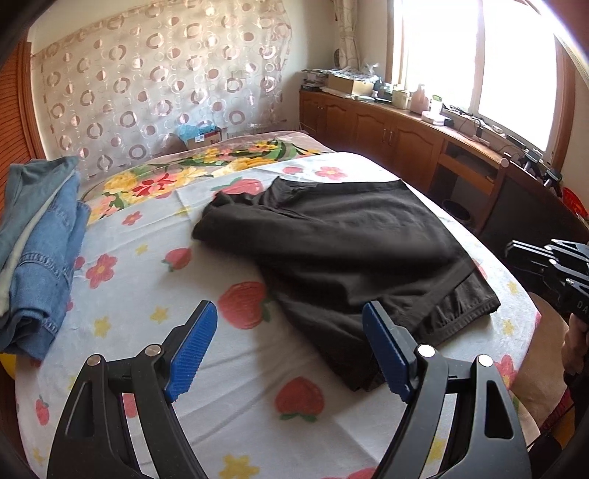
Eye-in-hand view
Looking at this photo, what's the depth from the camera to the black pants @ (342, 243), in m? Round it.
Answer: Approximately 0.24 m.
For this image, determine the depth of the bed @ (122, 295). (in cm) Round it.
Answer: Roughly 20 cm from the viewpoint.
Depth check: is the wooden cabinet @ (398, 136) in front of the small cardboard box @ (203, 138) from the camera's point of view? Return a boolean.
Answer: True
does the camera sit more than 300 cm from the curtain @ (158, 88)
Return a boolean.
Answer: False
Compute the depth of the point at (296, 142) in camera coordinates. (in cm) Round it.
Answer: Around 129 cm.
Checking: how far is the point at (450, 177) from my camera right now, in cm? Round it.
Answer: I'd say 122 cm.
